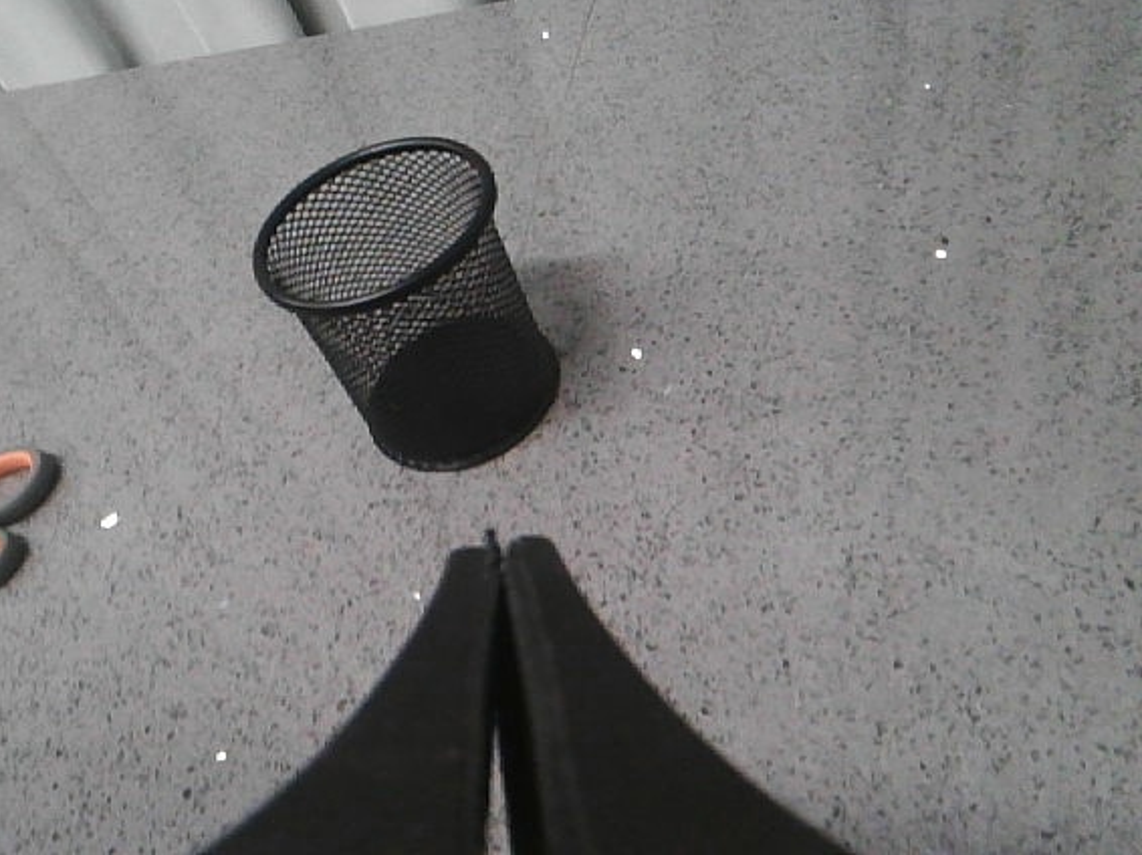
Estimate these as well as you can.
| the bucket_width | 7 cm |
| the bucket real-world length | 12 cm |
